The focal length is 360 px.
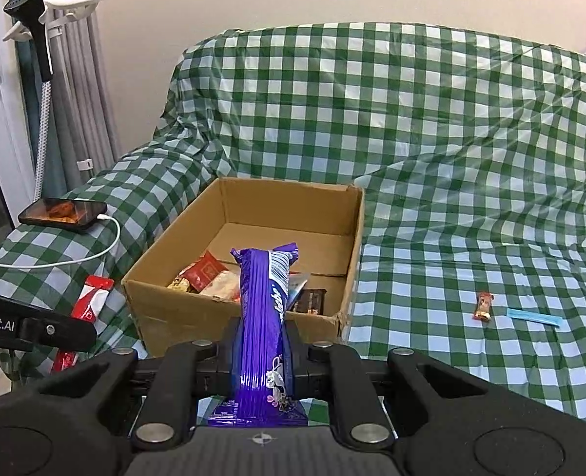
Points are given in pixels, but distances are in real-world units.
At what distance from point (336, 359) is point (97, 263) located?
496 millimetres

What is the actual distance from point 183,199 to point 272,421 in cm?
67.7

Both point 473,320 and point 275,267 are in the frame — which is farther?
point 473,320

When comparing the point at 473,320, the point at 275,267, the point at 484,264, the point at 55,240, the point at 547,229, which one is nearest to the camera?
the point at 275,267

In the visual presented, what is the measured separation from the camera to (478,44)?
659mm

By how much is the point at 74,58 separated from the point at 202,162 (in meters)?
0.589

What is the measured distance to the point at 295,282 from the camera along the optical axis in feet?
1.774

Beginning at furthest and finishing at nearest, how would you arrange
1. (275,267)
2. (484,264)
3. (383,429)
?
(484,264) → (275,267) → (383,429)

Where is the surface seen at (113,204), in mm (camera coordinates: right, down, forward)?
(-304, -57, 566)

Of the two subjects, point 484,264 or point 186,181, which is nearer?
point 484,264

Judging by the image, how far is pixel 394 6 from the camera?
0.762 metres

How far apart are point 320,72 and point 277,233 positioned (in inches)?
14.86

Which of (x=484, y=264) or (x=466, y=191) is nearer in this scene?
(x=484, y=264)

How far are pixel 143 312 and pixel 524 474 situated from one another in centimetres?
45.2

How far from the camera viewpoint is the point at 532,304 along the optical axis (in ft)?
1.727

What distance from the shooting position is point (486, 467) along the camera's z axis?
4.3cm

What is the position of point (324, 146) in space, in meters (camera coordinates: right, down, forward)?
(0.072, -0.205, 0.799)

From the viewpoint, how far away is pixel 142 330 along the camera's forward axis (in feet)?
1.473

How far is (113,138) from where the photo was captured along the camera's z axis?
112.4 centimetres

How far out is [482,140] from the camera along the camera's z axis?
69.4cm

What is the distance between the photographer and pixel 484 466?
0.044 meters

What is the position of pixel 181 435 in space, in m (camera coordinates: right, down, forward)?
(-0.019, 0.035, 0.055)

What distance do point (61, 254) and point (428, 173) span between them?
0.696 metres
